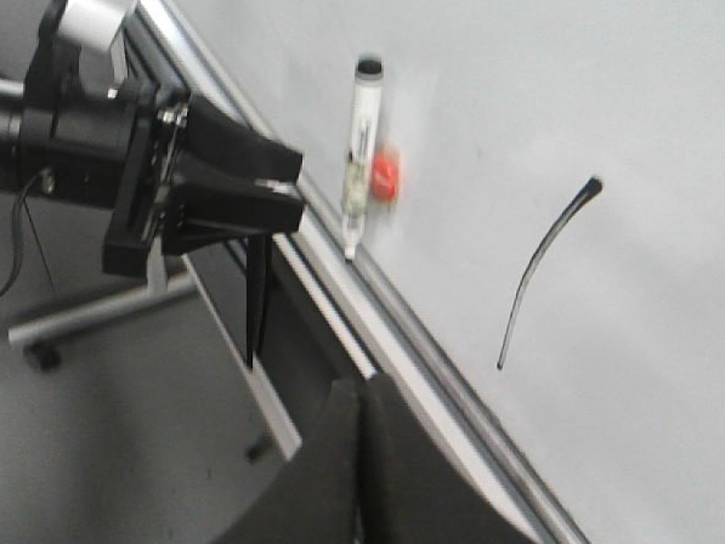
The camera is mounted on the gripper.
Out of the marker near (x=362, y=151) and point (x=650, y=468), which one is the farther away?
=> the marker near (x=362, y=151)
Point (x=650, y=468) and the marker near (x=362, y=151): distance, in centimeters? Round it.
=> 21 centimeters
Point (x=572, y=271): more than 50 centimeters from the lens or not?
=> no
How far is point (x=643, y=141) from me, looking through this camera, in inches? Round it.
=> 8 inches
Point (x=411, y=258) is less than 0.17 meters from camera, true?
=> no
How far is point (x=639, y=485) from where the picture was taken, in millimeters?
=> 264 millimeters
